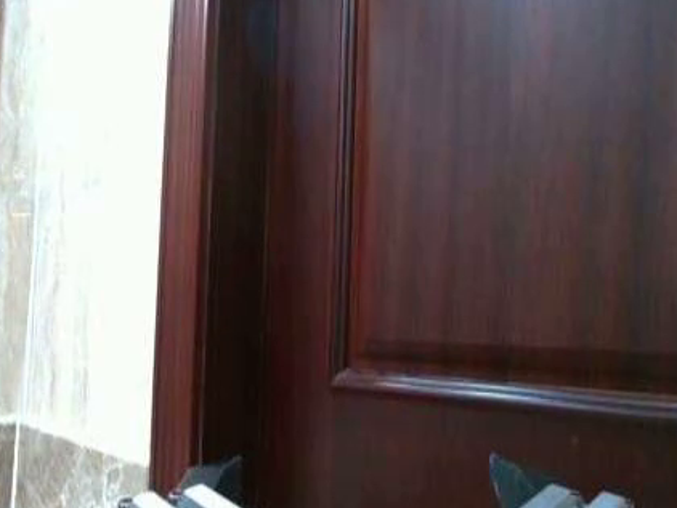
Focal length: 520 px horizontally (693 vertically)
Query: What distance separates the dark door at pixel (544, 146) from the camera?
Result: 20.3 inches
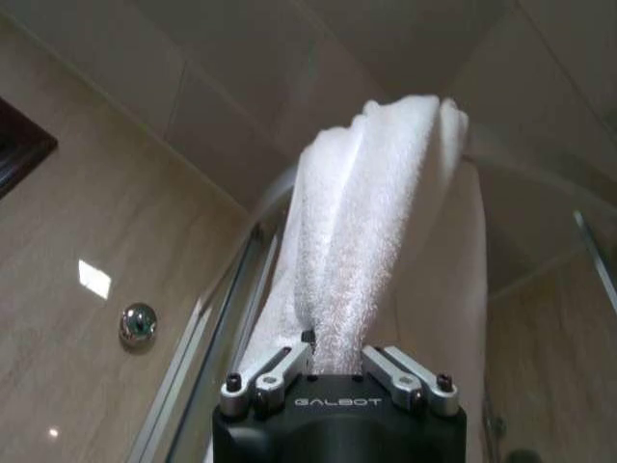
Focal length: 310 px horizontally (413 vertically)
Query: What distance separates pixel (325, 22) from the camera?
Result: 30.7 inches
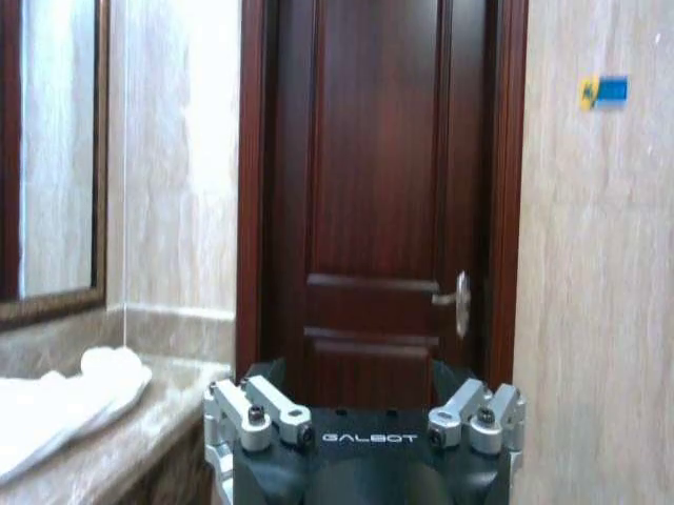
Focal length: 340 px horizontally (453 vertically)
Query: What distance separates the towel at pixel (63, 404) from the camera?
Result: 25.5 inches
